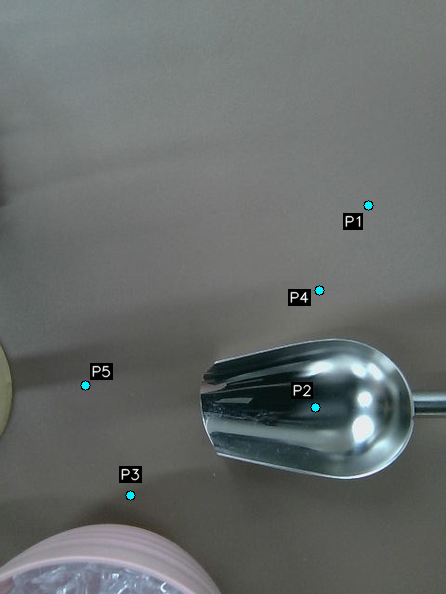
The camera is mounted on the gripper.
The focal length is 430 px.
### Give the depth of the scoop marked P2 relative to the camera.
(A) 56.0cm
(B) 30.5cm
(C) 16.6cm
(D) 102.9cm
B

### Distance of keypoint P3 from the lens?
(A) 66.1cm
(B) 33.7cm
B

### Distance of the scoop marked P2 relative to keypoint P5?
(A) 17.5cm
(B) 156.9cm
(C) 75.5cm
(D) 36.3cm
A

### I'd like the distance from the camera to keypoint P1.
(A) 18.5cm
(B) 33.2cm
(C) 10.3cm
B

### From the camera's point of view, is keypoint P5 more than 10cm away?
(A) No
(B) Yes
B

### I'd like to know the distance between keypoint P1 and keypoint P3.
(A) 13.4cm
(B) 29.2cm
B

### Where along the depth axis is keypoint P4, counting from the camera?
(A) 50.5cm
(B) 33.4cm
B

